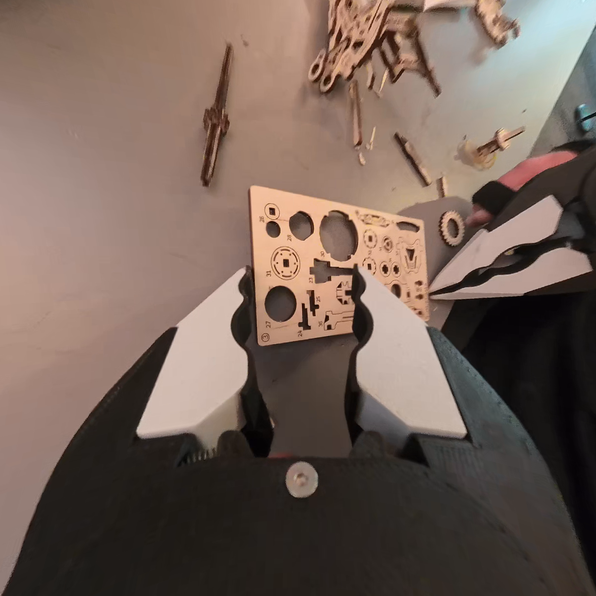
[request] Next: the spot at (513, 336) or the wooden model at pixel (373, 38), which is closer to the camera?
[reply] The wooden model at pixel (373, 38), it seems.
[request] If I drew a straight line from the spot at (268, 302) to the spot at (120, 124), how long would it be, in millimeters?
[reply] ~123 millimeters
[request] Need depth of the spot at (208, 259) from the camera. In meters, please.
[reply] It's roughly 0.157 meters from the lens.
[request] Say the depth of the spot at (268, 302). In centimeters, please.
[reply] Close to 17.1 centimeters.
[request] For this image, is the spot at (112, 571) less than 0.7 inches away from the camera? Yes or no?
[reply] No
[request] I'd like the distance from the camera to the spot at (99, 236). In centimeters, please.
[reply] Roughly 13.4 centimeters from the viewpoint.
